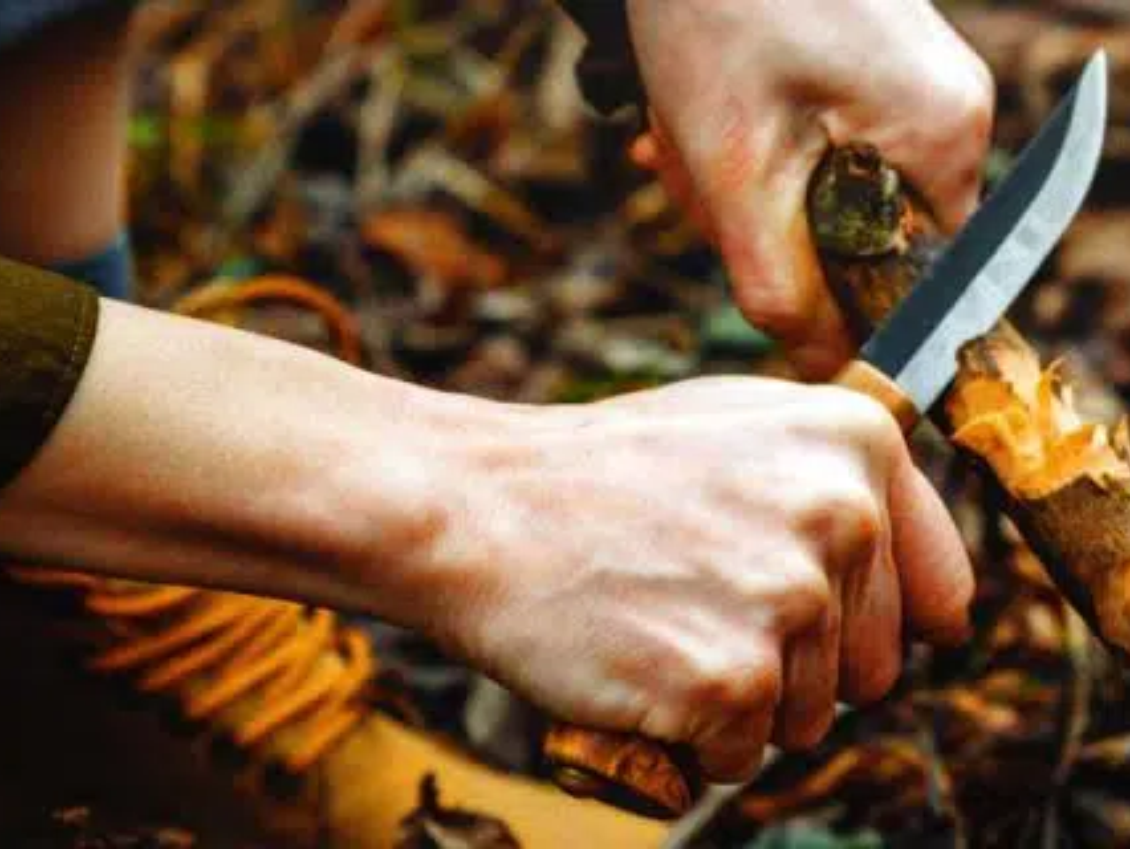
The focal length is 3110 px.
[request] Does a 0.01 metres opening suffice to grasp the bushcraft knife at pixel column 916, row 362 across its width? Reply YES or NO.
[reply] NO
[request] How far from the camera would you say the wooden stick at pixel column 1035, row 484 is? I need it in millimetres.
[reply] ~774 millimetres
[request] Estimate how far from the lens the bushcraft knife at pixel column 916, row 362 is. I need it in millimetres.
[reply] ~763 millimetres
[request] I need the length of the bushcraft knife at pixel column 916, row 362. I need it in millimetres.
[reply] ~223 millimetres
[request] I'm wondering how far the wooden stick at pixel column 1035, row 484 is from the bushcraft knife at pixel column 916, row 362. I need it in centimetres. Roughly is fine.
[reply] ~4 centimetres
